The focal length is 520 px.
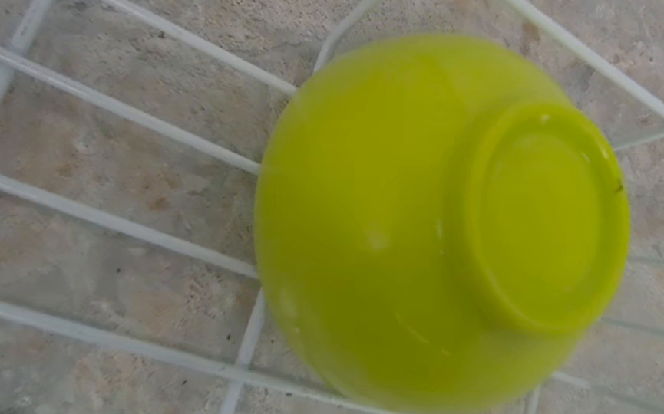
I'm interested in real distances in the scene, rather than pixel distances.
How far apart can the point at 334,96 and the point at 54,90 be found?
8.3 cm

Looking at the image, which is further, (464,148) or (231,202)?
(231,202)

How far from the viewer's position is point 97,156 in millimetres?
161

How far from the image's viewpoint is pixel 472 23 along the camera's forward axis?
8.34 inches

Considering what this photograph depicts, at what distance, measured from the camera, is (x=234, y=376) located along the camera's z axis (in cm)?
17.2

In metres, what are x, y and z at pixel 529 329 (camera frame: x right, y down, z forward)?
(0.045, 0.026, 0.114)

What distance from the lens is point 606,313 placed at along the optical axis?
0.238m

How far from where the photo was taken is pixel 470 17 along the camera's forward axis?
0.693ft

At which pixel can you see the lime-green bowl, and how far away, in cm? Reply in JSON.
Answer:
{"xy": [409, 221], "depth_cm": 11.5}

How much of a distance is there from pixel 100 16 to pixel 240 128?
0.167 feet

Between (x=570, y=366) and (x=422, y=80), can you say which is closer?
(x=422, y=80)

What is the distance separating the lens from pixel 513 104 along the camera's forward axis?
0.115 meters

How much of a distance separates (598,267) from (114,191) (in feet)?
0.450

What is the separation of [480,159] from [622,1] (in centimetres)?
20.6

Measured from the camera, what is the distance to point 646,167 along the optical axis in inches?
9.92

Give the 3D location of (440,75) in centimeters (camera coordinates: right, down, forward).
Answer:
(2.7, -3.1, 12.4)

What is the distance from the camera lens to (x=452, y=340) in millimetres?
120

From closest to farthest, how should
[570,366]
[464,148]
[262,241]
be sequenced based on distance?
1. [464,148]
2. [262,241]
3. [570,366]
